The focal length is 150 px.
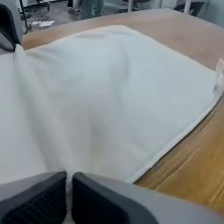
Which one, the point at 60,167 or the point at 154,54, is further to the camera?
the point at 154,54

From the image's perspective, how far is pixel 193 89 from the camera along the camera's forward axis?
0.750 feet

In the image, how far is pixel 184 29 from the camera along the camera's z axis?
438 millimetres

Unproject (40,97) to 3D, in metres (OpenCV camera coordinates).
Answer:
(-0.083, -0.017, 0.164)

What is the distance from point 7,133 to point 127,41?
28.6 centimetres

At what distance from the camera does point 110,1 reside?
355.0 centimetres

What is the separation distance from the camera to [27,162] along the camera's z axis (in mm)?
122

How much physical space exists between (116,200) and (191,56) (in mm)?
328

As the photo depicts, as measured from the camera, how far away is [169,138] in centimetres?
16.3

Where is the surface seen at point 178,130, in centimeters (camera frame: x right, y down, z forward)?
(7.4, 2.1, 17.2)

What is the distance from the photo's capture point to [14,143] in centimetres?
12.7

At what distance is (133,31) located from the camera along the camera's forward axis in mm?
358

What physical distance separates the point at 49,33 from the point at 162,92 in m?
0.323

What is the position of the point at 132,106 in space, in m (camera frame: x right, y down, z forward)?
(0.025, -0.007, 0.187)

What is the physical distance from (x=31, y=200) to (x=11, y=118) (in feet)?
0.356

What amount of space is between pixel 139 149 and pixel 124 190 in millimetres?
66

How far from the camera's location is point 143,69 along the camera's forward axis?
9.66 inches

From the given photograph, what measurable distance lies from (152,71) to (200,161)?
150 millimetres

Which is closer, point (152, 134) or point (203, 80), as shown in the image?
point (152, 134)

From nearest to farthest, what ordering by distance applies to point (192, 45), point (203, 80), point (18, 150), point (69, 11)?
point (18, 150), point (203, 80), point (192, 45), point (69, 11)

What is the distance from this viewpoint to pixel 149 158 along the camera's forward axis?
145mm

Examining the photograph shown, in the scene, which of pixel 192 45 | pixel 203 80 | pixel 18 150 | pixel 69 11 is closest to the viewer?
pixel 18 150

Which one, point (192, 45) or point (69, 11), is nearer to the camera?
point (192, 45)
